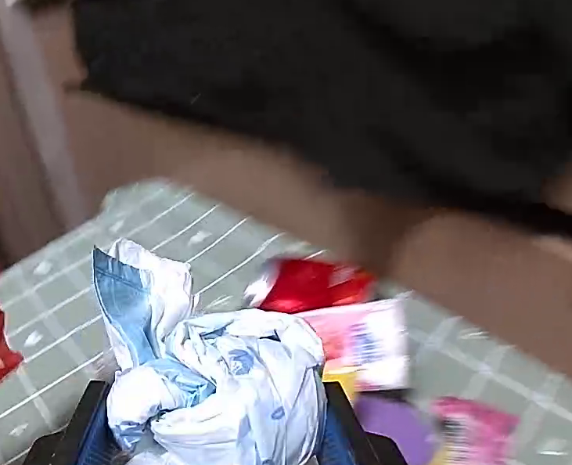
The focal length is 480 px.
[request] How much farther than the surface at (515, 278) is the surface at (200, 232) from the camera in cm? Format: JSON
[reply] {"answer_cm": 18.4}
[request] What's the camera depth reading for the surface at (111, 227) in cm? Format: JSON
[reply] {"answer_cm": 52.4}
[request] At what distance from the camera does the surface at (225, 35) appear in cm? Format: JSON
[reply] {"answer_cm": 38.2}
